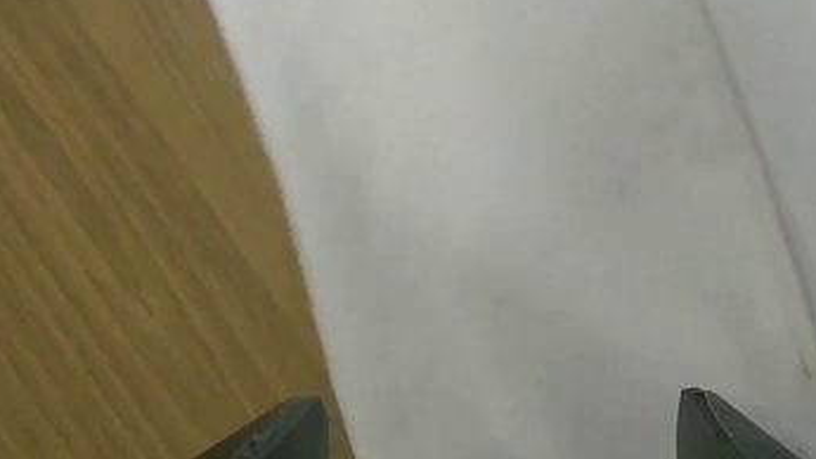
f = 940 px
**L/R offset to the cloth at column 677, row 57 from the tips? No need to be exact. Tell me briefly.**
Just about 3 cm to the right.

**I need the approach-axis distance from the fingertips to the cloth at column 677, row 57. No need to be exact. Tell me briefly.**
7 cm ahead.

